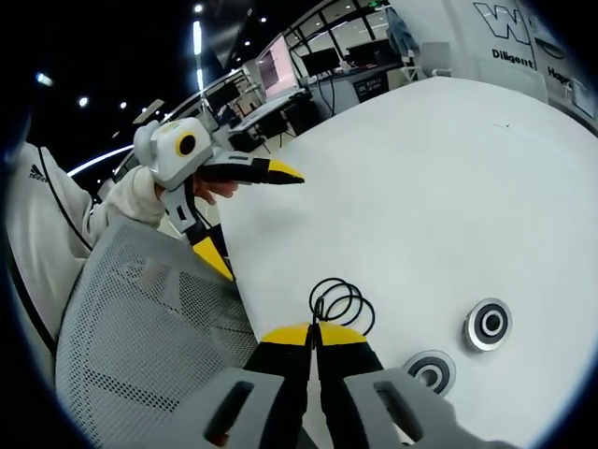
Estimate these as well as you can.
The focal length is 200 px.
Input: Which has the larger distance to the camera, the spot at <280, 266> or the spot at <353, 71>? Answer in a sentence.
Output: The spot at <353, 71> is further.
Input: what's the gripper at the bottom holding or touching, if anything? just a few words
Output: some thin black loops
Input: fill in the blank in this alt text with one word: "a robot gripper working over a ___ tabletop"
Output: white
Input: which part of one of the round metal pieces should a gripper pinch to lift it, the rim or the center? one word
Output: rim
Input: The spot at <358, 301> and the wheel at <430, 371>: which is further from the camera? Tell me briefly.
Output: Probably the spot at <358, 301>.
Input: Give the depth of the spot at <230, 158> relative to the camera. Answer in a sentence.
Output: It's 8.9 in away.
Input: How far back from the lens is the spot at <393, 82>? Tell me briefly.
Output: 64.9 in or so.
